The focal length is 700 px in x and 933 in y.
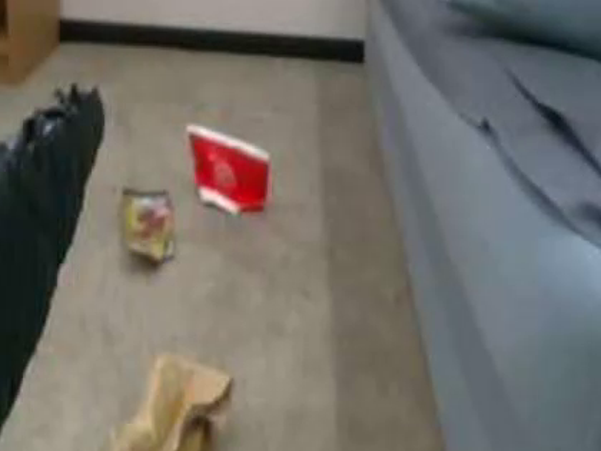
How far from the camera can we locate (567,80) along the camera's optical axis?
66.4 centimetres

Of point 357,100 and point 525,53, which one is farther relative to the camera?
point 357,100

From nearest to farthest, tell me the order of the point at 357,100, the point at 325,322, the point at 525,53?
the point at 525,53
the point at 325,322
the point at 357,100

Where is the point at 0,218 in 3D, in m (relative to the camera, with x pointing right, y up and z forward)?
(-0.034, 0.001, 0.083)

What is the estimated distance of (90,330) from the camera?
2.975 ft

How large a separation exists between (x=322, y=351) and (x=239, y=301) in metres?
0.140

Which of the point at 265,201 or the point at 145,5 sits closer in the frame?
the point at 265,201

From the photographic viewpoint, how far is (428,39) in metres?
0.834

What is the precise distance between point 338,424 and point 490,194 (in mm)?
337

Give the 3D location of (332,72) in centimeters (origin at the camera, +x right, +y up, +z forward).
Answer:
(8.8, 30.3, 181.3)

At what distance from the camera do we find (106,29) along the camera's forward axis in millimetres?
1878

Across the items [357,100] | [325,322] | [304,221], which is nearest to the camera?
[325,322]

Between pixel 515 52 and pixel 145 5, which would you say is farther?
pixel 145 5

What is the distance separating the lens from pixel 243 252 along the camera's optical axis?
3.545 ft

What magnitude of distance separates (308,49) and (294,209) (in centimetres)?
76.5

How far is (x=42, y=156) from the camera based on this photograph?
0.092 meters

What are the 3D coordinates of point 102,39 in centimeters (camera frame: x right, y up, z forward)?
(-53.0, 37.8, 187.6)

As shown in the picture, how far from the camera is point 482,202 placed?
1.792 feet

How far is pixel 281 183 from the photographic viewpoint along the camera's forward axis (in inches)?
50.26

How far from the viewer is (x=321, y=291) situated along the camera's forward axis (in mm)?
1008

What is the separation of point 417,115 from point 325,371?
0.260 meters

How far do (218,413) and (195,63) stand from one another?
3.741ft

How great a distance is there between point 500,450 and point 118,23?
156.0 centimetres
